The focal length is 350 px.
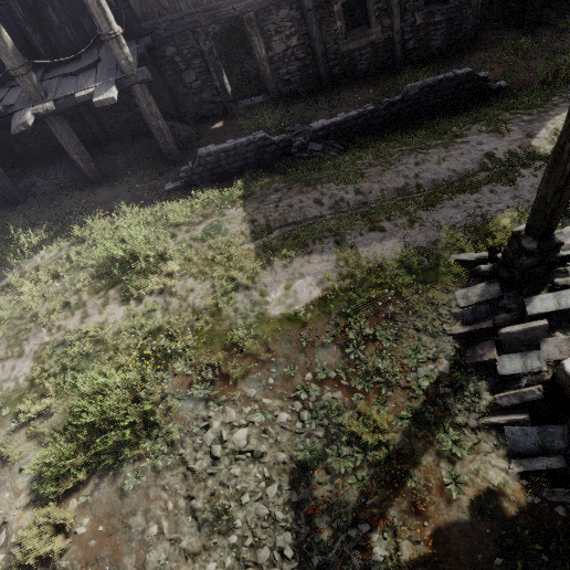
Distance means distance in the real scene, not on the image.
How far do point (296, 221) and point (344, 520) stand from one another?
19.3ft

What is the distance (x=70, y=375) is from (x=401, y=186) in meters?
7.87

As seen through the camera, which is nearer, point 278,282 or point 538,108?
point 278,282

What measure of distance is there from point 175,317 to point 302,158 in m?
5.44

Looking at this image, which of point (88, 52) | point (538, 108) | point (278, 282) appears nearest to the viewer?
point (278, 282)

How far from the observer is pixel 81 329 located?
7.35m

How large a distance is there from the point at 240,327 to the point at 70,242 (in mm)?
5460

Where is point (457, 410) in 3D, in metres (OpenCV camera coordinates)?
(2.59, 1.88, 5.01)

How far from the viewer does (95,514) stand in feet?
17.1

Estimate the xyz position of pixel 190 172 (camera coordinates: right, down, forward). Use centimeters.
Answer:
(-245, -291, 969)

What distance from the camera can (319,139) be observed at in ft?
31.7

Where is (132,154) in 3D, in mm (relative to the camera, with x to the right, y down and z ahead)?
(-4556, -3895, 11255)

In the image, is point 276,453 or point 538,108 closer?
point 276,453

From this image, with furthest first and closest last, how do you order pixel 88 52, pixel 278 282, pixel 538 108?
pixel 88 52
pixel 538 108
pixel 278 282

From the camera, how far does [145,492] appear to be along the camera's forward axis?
5.25 m

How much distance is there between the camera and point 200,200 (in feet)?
30.2

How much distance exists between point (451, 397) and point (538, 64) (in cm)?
1094

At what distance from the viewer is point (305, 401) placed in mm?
5614

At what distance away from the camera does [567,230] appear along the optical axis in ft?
20.8

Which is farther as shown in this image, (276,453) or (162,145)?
(162,145)

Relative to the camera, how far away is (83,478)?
217 inches

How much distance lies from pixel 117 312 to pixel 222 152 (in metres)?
4.78

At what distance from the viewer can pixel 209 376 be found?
20.2 feet
